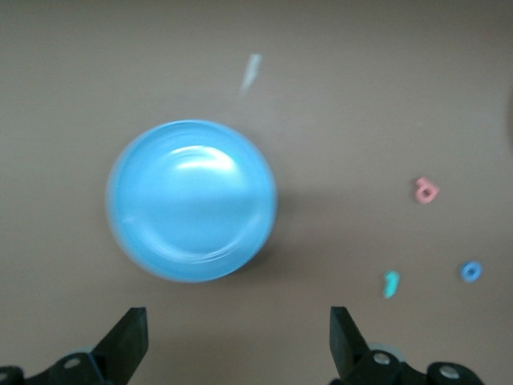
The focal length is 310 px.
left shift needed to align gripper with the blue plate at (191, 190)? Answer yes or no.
Yes
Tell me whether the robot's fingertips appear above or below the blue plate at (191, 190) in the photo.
Below
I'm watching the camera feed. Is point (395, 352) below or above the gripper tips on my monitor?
Below
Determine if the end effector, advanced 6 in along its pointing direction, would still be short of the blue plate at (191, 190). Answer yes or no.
Yes
